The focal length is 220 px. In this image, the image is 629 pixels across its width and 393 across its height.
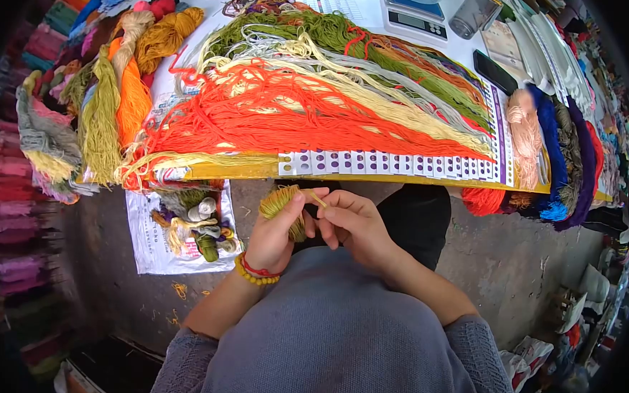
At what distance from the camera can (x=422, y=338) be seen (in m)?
0.171

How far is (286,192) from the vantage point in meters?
0.265

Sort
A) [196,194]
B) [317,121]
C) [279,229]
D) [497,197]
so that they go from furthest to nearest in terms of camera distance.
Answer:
[196,194]
[497,197]
[317,121]
[279,229]

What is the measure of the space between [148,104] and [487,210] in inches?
42.24

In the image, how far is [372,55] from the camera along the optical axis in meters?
0.327

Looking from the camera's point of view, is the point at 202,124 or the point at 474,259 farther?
the point at 474,259

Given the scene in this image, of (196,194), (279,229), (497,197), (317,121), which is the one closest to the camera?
(279,229)

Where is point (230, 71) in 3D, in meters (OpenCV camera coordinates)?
(-0.136, -0.208, 0.304)

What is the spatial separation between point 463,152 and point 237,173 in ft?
1.327

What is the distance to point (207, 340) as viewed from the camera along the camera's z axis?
224 mm

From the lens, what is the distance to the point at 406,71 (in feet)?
1.065

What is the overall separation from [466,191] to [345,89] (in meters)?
0.623

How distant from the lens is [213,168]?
1.133 feet

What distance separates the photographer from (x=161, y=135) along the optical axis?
1.111 ft

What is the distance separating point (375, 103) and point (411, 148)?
0.094 meters

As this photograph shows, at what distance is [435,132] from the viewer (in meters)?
0.339

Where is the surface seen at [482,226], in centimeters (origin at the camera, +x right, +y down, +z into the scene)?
(97.5, 17.0, 99.7)

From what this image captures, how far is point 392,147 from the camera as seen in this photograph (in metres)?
0.336

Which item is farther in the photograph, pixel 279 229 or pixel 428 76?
pixel 428 76

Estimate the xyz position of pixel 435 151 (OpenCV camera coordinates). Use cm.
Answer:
(20.8, -7.9, 33.6)

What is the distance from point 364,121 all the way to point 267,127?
15.3cm

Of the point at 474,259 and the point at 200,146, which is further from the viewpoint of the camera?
the point at 474,259

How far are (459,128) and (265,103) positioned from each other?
0.350 m
